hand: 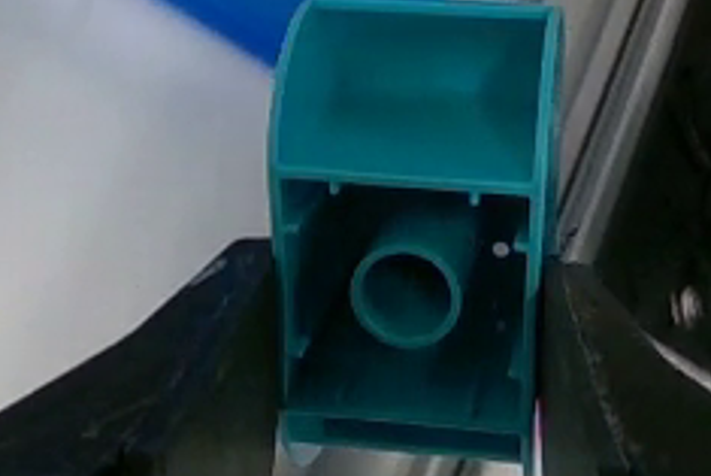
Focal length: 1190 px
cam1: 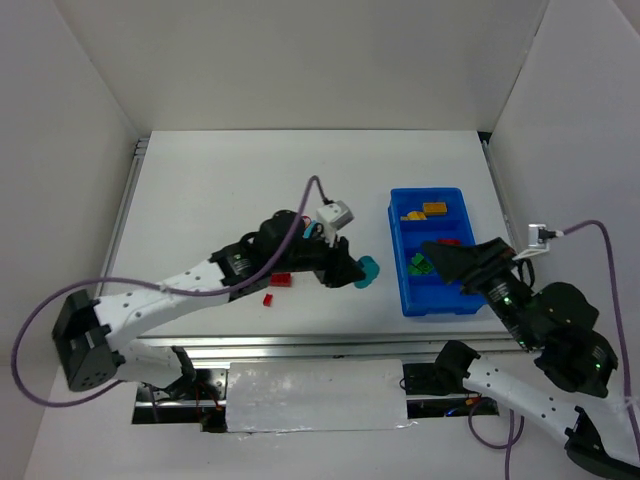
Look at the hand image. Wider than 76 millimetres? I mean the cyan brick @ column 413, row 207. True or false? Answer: false
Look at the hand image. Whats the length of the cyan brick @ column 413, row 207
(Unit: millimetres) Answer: 54 millimetres
